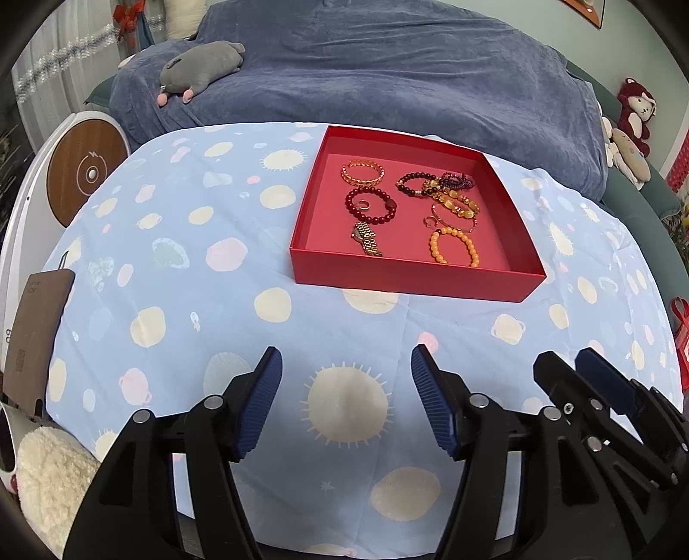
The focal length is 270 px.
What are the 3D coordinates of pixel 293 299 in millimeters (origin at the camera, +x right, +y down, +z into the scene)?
(-45, 17, 230)

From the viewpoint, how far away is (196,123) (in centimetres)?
74.4

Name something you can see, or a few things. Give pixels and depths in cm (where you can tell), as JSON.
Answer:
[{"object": "dark blue covered sofa", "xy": [388, 78], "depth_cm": 82.6}, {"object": "wooden disc", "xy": [86, 172]}, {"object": "gold watch", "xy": [367, 241], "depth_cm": 26.6}, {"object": "red tray", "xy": [409, 278], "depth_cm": 21.9}, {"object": "brown card", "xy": [35, 336]}, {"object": "dark red bracelet", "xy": [371, 206]}]

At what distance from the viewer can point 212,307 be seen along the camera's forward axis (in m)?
0.219

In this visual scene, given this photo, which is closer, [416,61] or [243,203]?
[243,203]

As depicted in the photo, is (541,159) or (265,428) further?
(541,159)

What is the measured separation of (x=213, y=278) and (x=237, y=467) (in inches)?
6.76

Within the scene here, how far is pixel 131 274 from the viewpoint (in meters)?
0.231

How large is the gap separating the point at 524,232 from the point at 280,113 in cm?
82.8

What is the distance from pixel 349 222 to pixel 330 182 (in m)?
0.078

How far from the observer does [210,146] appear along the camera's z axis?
15.34 inches

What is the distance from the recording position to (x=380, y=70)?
2.823ft

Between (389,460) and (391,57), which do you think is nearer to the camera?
(389,460)

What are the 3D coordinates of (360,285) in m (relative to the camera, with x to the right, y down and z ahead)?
(0.013, 0.005, 0.234)

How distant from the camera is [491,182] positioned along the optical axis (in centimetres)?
31.3

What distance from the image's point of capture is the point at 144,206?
0.296 m

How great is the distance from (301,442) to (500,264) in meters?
0.273

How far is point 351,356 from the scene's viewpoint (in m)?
0.206
